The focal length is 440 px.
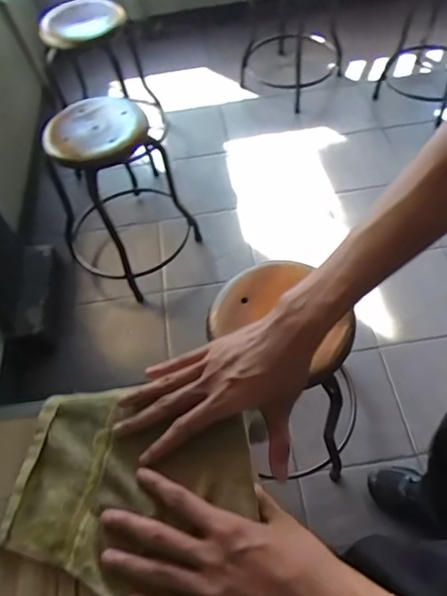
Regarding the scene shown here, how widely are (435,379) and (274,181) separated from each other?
2.689 feet

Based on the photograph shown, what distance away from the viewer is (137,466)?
1.259 feet

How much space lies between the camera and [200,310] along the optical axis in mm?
1324

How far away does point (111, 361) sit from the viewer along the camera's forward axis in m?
1.275

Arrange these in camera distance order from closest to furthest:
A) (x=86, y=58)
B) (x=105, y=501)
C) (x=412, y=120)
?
(x=105, y=501)
(x=86, y=58)
(x=412, y=120)

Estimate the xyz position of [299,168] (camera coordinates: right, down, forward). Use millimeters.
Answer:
(265, -452, 1553)

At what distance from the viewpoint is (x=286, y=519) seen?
1.212 feet

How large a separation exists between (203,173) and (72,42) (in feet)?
1.798

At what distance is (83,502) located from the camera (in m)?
0.364

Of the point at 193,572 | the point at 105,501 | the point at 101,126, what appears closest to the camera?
the point at 193,572

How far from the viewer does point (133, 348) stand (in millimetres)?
1275

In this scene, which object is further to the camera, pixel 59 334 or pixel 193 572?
pixel 59 334

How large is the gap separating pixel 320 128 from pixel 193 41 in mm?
817

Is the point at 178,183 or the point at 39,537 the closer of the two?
the point at 39,537

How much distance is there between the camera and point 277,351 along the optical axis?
1.255ft

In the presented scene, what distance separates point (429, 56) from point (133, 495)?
2.146 m

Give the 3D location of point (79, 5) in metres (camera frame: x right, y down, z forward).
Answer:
(-0.380, -0.772, 1.172)

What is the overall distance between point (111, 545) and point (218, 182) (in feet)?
4.400

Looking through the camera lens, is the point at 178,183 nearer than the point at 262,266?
No

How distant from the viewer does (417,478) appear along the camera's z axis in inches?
38.83

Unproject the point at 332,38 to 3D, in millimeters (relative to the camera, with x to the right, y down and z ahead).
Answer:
(460, -1099, 1879)

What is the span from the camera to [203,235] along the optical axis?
1406mm

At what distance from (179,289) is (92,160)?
1.561 ft
